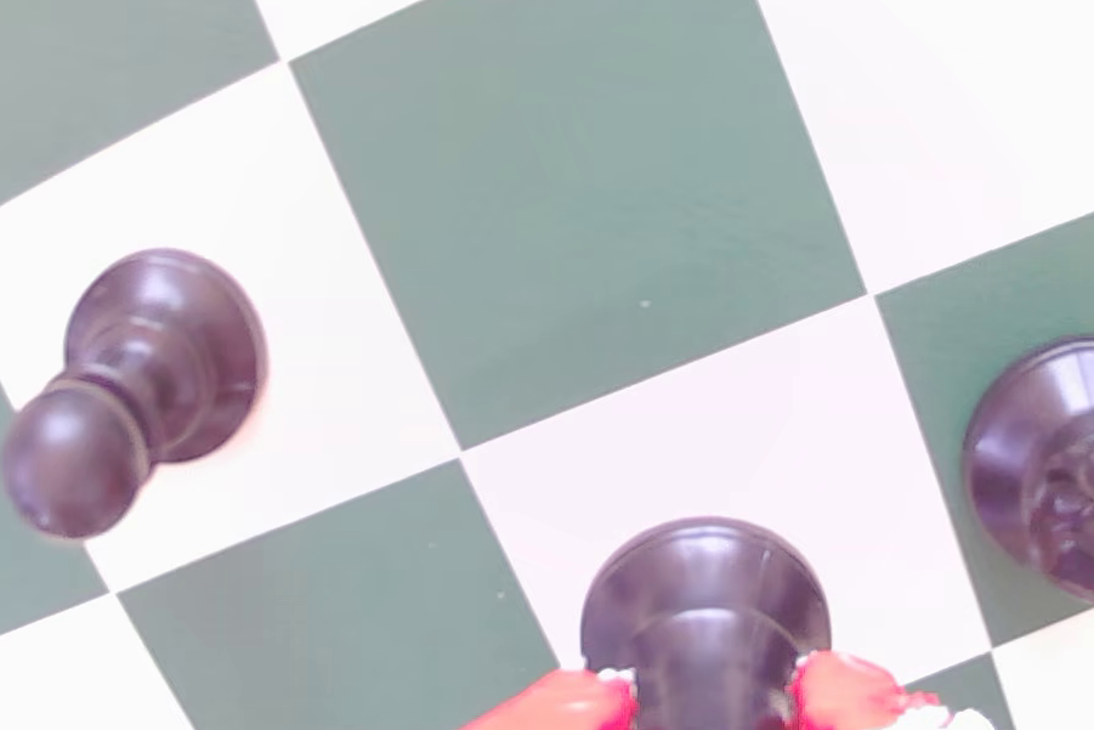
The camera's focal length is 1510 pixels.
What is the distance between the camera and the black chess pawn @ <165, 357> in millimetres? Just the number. 116
